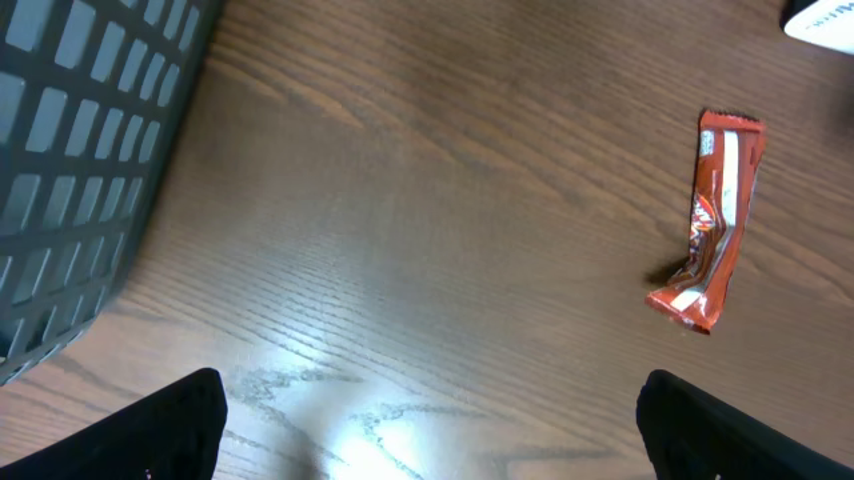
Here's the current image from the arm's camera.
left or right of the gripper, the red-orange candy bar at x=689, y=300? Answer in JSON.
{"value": "right"}
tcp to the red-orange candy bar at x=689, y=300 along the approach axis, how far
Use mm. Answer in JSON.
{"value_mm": 197}
